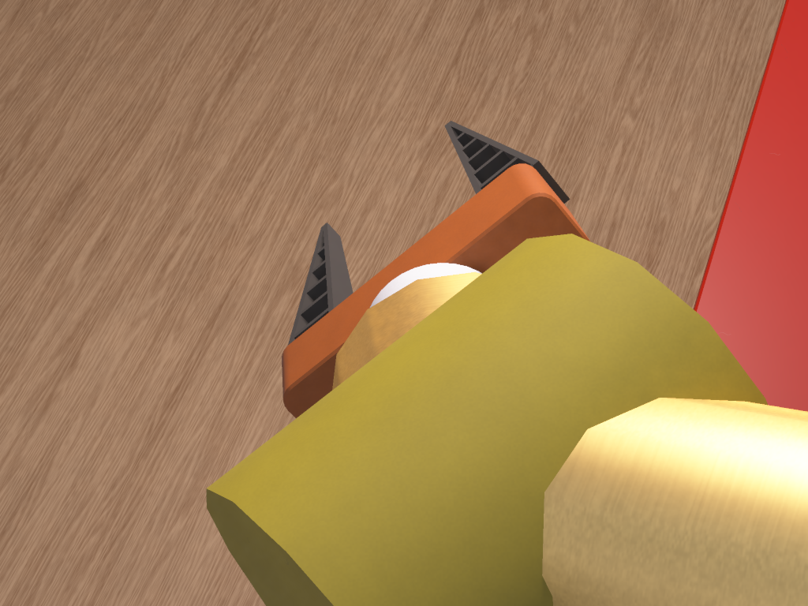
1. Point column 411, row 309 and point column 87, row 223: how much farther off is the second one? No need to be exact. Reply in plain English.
Close to 1.7m.
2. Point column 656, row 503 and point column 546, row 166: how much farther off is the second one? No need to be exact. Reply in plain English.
Close to 1.9m.
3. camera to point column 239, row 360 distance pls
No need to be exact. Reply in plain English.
The camera is 1.9m from point column 239, row 360.
